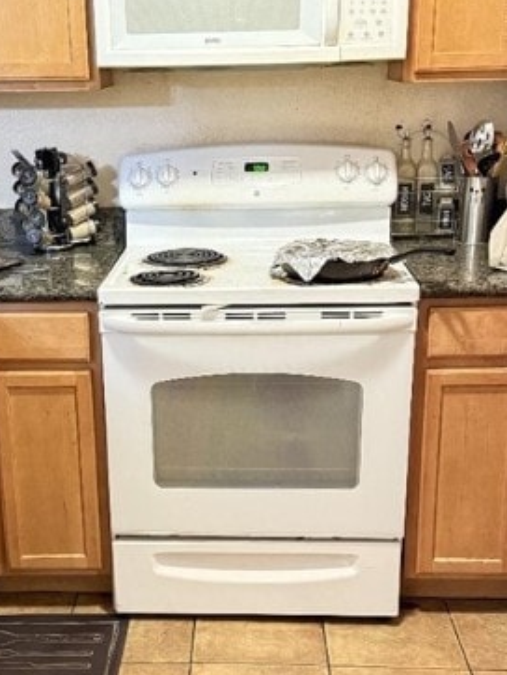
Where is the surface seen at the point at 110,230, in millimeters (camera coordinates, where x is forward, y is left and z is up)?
(2877, 425, 315)

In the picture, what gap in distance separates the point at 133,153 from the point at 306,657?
58.7 inches

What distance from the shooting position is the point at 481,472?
8.29 ft

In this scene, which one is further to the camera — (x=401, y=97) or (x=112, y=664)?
(x=401, y=97)

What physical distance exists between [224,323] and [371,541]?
2.31 ft

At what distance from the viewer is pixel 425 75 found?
2.56 metres

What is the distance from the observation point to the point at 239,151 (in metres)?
2.78

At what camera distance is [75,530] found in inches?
101

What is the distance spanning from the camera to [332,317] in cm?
233

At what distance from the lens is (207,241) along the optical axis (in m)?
2.78

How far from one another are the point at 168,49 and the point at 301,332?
79 centimetres

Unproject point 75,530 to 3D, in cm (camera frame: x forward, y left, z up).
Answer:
(256, 48, -52)

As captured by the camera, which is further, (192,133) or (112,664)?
(192,133)

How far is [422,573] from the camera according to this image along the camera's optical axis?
2.60 meters

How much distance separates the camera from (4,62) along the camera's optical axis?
2.52 meters

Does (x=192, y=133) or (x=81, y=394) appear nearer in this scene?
(x=81, y=394)

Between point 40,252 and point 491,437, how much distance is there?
1.33 metres

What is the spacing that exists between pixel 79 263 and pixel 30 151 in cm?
48

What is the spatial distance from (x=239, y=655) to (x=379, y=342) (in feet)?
2.86

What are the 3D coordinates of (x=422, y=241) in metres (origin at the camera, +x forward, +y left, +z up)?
(2.83, -0.48, 0.27)

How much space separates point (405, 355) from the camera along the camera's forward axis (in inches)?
93.4
